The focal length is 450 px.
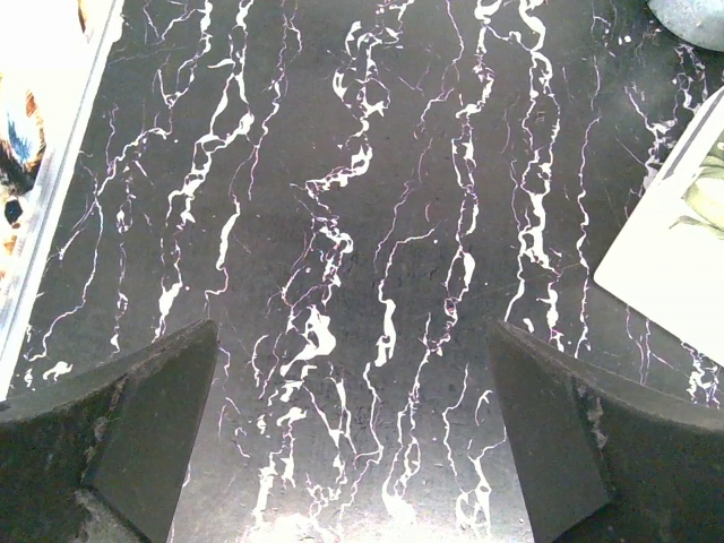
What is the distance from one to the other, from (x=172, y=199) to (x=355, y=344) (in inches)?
7.74

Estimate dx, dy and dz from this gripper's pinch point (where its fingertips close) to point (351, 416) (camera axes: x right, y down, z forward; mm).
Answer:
(-1, 89, 188)

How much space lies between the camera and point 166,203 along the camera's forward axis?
14.71 inches

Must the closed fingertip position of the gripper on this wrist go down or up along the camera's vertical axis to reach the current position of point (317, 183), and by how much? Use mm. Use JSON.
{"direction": "up", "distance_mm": 96}

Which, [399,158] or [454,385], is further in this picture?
[399,158]

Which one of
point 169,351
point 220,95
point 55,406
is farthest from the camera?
point 220,95

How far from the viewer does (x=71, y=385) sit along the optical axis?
0.090 m

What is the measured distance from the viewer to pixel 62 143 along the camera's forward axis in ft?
1.321

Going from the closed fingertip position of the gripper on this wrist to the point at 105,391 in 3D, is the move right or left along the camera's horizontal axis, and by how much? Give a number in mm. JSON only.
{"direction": "left", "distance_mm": 48}

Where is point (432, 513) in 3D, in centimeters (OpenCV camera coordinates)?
(5.8, 17.4, 32.3)

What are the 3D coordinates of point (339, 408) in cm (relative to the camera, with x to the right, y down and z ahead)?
(-1.0, 10.2, 33.8)

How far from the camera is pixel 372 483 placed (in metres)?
0.327

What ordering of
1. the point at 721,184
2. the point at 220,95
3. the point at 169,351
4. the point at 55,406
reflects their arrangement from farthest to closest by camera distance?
the point at 220,95, the point at 721,184, the point at 169,351, the point at 55,406

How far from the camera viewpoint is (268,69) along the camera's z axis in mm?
395

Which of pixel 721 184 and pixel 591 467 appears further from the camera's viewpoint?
pixel 721 184

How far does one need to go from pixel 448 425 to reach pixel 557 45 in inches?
13.46

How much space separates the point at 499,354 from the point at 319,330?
22.4 centimetres

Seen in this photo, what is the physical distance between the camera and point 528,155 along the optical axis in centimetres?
37.3

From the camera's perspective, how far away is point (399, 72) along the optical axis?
0.391 metres

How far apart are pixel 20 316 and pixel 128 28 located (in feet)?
0.902

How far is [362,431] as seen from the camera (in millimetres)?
335

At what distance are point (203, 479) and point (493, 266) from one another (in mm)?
278

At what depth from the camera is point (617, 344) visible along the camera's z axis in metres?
0.341

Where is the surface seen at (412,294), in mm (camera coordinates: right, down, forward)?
(47, 15, 353)

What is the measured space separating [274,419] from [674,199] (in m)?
0.311

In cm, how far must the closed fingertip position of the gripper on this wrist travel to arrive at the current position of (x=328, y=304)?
20.5

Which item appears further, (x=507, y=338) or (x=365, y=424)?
(x=365, y=424)
